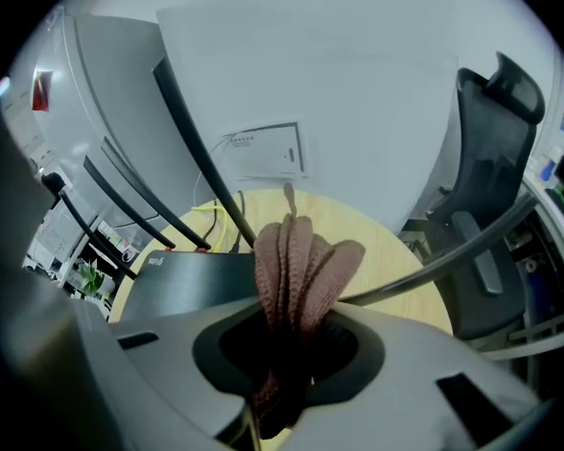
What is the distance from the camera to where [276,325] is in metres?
0.080

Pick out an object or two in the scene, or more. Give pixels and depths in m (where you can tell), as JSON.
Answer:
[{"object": "black office chair", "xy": [492, 202]}, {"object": "folded brown cloth", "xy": [295, 268], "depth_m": 0.080}]

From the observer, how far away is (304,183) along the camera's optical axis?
1.892 feet

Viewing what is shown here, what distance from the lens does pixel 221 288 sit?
0.148 metres

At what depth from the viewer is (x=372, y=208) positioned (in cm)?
57.9

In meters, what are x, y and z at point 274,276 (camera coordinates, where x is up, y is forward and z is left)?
(-0.031, 0.084, 0.005)

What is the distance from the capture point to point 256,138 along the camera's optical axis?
18.00 inches

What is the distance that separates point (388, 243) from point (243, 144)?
21.59 inches

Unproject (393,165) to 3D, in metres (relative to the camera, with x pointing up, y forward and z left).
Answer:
(0.214, 0.403, -0.395)

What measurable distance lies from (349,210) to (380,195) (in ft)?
1.358

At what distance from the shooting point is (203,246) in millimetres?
197

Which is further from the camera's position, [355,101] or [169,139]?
[169,139]

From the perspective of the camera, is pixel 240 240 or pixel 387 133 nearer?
pixel 240 240

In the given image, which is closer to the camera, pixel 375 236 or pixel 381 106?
pixel 375 236

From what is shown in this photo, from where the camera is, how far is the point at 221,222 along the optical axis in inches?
11.09

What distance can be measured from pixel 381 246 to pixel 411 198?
51.8cm

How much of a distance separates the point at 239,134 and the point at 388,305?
610mm

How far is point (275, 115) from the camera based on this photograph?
0.391 metres
